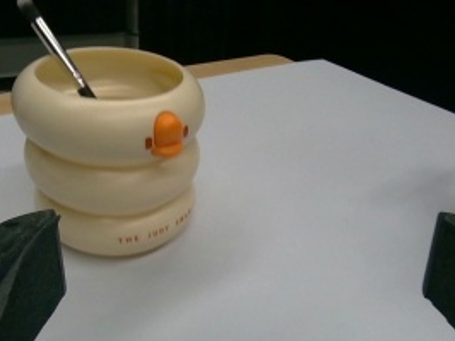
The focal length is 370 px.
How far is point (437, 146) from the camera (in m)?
0.408
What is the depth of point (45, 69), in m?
0.204
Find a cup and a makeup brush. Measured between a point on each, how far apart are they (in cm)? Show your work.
Cup: pixel (112, 148), depth ≈ 17.4 cm
Makeup brush: pixel (64, 59), depth ≈ 19.6 cm
Gap across the image ≈ 5.9 cm
Depth gap = 19.6 - 17.4 = 2.2 cm
Distance = sqrt(gap across the image^2 + depth gap^2) = sqrt(5.9^2 + 2.2^2) = 6.3 cm
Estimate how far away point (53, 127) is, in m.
0.172
